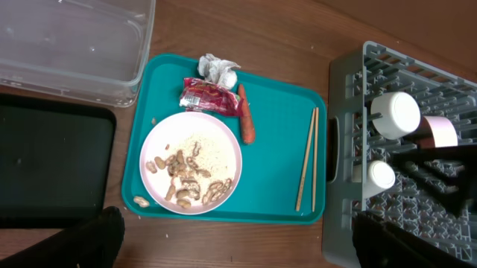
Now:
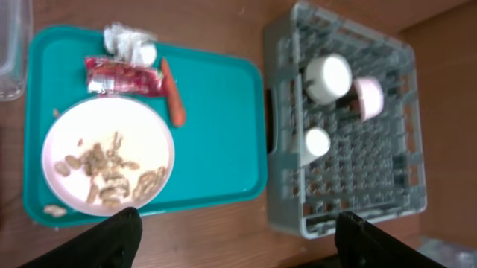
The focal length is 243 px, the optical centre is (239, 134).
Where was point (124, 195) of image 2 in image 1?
[195, 198]
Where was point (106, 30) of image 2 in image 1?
[202, 57]
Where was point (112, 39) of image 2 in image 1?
[205, 64]
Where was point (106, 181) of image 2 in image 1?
[182, 183]
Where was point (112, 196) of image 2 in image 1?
[185, 197]
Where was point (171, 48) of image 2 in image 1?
[248, 76]
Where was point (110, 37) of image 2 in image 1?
[204, 62]
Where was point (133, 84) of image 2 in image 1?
[214, 103]
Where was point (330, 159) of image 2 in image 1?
[393, 198]
